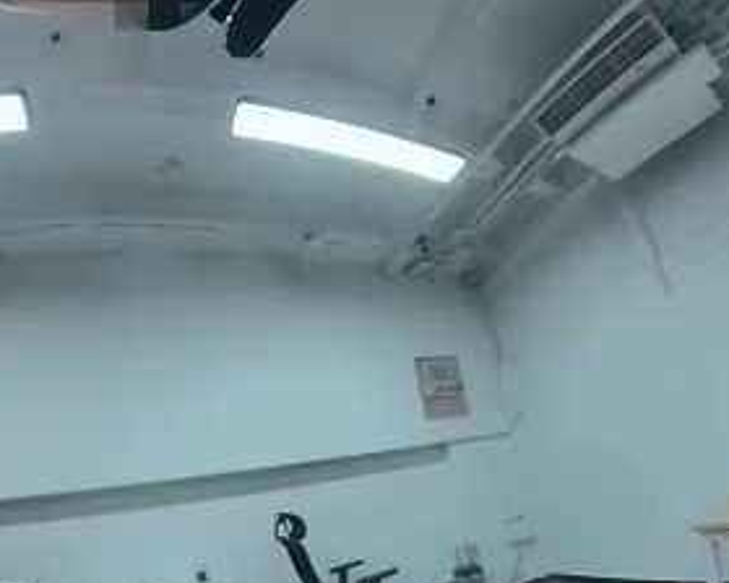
Let me know whether the spot at pixel 568,545 is farther from the camera than 5m. Reply YES or NO.
Answer: NO
What's the camera's distance to the spot at pixel 508,337? (Unit: meters) Answer in a sentence.
Answer: Its depth is about 3.5m.
Could you estimate how much farther the spot at pixel 397,511 is from the camera than the spot at pixel 272,563? (Unit: meters) Tell me briefly.
Answer: Roughly 0.4m.
Which one is more in the foreground, the spot at pixel 516,316 or the spot at pixel 488,123? Answer in a sentence.
Answer: The nearer one is the spot at pixel 488,123.
Report the depth value at the spot at pixel 469,295. (Unit: meters) Answer in a sentence.
Answer: It's roughly 3.9m from the lens.
